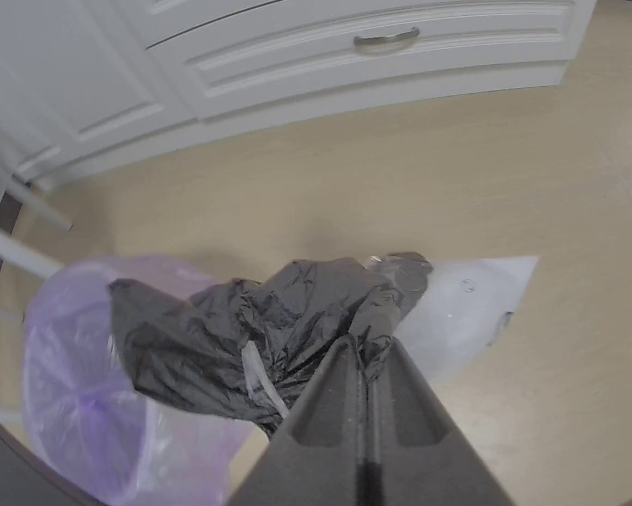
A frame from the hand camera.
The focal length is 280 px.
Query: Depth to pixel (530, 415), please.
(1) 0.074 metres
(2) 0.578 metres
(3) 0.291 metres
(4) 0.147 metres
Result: (3)
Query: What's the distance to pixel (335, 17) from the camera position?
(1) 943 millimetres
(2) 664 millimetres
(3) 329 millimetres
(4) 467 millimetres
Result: (3)
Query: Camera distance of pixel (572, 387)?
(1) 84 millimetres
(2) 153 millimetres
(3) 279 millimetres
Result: (3)
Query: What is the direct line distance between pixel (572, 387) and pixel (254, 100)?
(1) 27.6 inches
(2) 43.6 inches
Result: (1)
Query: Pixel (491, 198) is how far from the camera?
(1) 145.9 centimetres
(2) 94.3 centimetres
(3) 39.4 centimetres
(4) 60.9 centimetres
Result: (3)
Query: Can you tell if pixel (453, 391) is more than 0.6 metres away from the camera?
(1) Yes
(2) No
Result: (2)
